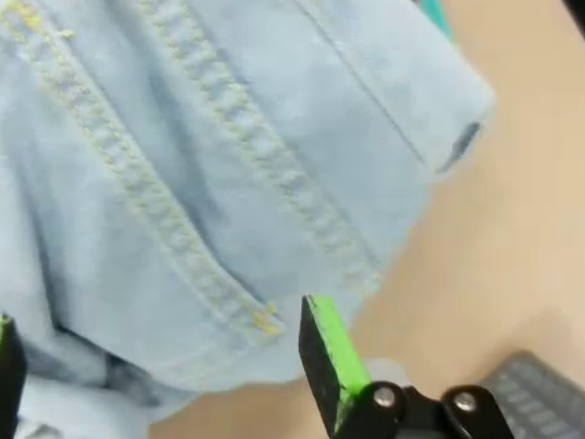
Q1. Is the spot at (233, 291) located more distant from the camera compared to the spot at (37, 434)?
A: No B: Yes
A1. A

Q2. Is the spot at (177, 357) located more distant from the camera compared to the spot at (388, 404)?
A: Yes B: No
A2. A

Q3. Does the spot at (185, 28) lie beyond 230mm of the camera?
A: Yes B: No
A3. B

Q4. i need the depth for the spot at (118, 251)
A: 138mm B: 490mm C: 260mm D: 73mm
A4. A

